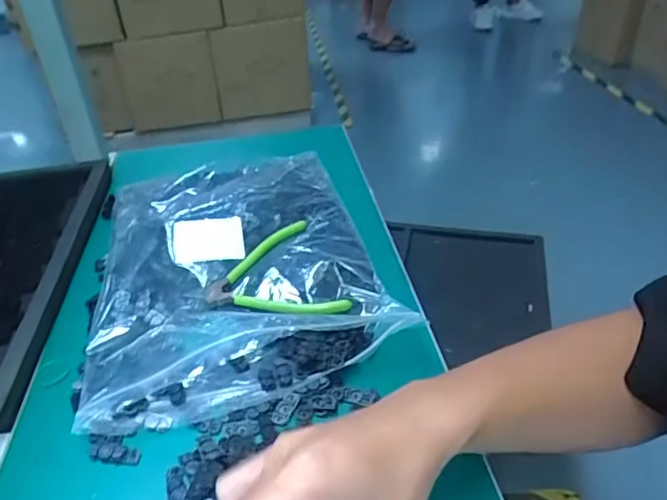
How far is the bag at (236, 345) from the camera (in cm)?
55.5
